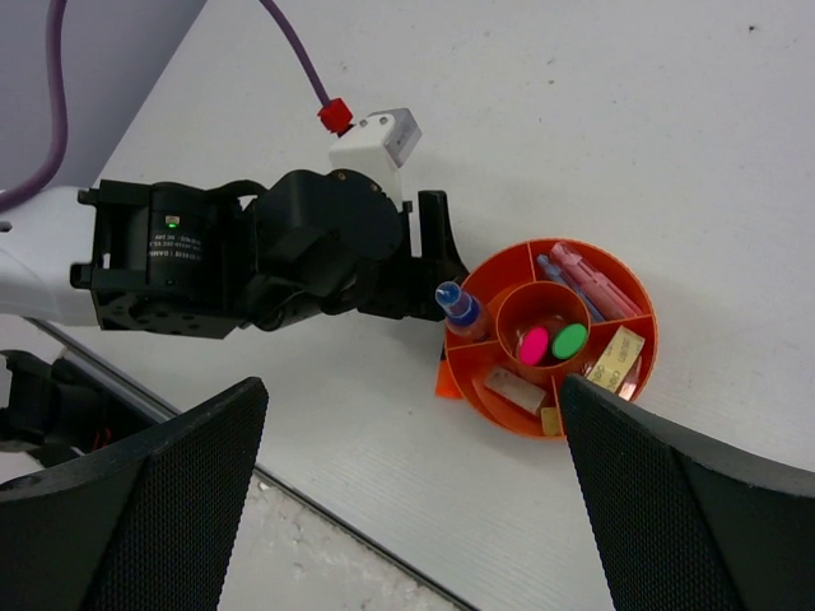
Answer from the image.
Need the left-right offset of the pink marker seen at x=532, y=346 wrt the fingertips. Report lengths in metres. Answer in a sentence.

The side offset from the fingertips to the pink marker seen at x=532, y=346 works out to 0.076 m to the right.

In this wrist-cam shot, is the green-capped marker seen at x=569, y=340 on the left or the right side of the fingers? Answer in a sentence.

In this image, the green-capped marker seen at x=569, y=340 sits on the gripper's right.

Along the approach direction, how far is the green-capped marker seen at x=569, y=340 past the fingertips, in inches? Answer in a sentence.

Along where the gripper points, the separation between its tips and the green-capped marker seen at x=569, y=340 is 4.3 in.

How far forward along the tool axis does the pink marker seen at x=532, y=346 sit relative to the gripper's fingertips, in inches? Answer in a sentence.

The remaining forward travel before the fingers are even with the pink marker seen at x=532, y=346 is 4.3 in.

